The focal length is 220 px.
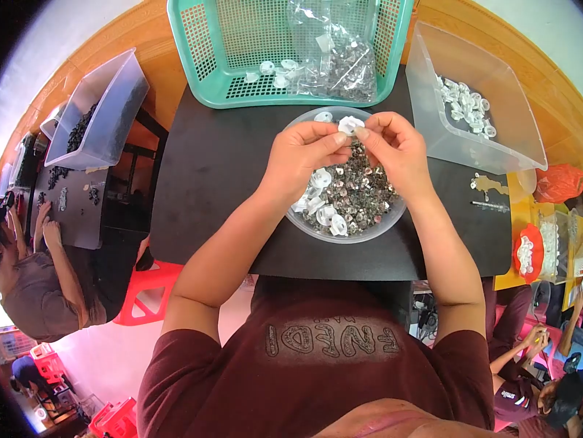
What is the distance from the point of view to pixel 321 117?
35.5 centimetres

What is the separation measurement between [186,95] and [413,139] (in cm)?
48.6

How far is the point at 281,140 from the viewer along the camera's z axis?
0.879 ft

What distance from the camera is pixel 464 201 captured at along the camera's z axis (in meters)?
0.35

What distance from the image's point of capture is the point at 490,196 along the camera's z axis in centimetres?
34.3

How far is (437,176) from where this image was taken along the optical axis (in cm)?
36.0

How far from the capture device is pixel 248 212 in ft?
0.92

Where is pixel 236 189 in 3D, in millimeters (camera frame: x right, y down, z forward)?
(-98, -52, 391)

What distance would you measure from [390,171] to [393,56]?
0.752ft

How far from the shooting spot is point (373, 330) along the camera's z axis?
10.32 inches

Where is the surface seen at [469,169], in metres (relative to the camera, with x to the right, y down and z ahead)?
(0.371, -0.109, 0.354)

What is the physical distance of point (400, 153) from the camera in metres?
0.23

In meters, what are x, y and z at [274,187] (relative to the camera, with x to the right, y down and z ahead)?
(-0.021, -0.037, 0.268)

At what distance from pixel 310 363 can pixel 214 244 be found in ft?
0.65

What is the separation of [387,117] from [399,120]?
1.6cm

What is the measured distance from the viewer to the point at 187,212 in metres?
0.40
